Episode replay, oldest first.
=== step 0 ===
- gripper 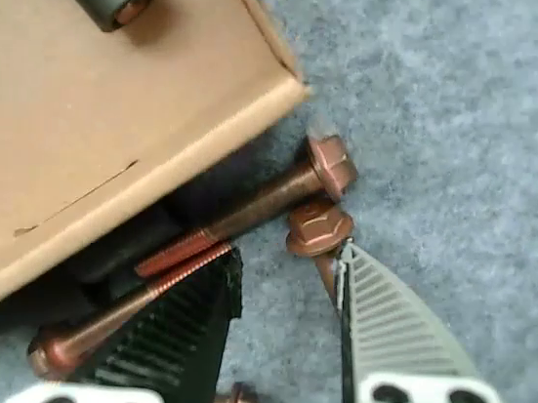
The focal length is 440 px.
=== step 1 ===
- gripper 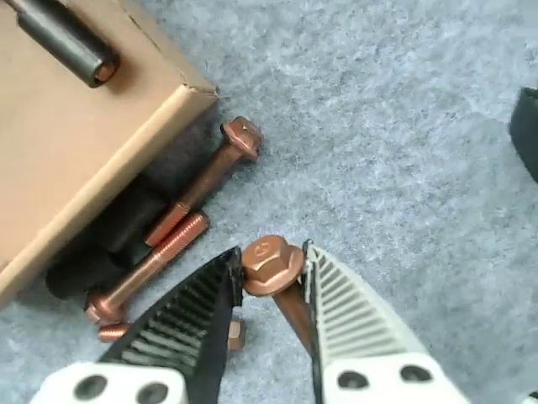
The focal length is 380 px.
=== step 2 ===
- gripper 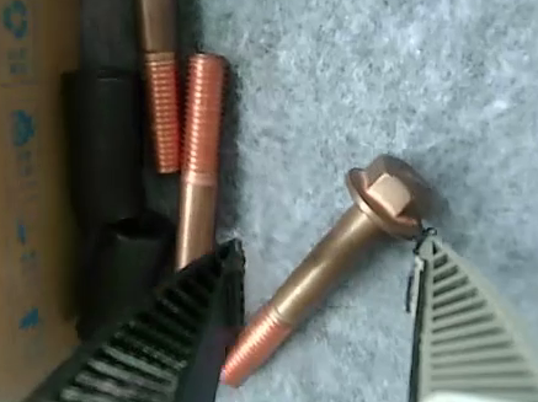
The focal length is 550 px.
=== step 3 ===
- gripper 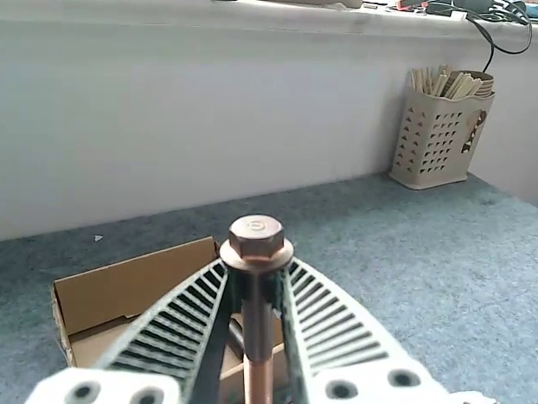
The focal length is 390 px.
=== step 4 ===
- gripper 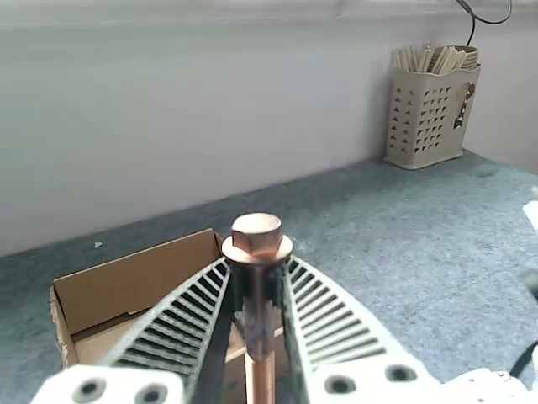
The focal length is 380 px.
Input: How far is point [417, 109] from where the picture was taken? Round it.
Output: 0.58 m
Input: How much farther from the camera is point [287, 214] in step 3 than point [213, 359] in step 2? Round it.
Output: 0.45 m
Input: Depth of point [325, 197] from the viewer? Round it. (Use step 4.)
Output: 0.56 m
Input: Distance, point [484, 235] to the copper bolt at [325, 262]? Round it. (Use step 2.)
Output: 0.04 m
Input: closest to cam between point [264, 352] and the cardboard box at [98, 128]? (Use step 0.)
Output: The cardboard box at [98, 128]
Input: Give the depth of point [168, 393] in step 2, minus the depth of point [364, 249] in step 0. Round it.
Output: -0.05 m
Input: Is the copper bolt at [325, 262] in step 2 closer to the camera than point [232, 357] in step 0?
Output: Yep
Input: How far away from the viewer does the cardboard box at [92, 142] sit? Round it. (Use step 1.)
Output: 0.17 m
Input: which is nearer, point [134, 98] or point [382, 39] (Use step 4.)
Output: Point [134, 98]
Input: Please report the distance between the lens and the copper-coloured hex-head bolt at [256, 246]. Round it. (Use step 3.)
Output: 0.12 m
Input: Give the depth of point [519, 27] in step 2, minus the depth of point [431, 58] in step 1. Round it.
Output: -0.05 m
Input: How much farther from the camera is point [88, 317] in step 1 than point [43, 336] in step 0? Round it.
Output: 0.04 m
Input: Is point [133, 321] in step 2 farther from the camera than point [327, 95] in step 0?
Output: Nope
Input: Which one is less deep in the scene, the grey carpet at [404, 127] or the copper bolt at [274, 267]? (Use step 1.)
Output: The copper bolt
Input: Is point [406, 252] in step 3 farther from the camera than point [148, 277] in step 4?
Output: Yep
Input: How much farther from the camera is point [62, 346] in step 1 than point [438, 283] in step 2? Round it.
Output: 0.09 m
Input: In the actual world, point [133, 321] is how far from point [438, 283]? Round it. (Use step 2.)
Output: 0.06 m
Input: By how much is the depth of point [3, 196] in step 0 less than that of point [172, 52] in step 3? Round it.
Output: 0.30 m
